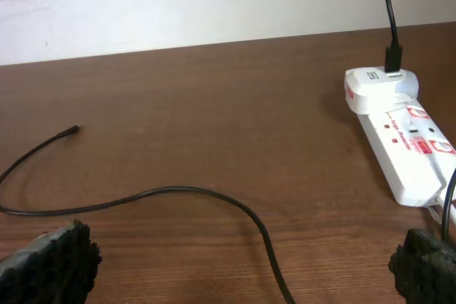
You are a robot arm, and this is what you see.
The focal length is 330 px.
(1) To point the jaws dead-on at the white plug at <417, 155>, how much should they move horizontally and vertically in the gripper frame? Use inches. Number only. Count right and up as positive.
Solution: [+5.9, -3.0]
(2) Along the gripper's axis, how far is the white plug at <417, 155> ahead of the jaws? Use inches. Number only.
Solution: 7.2
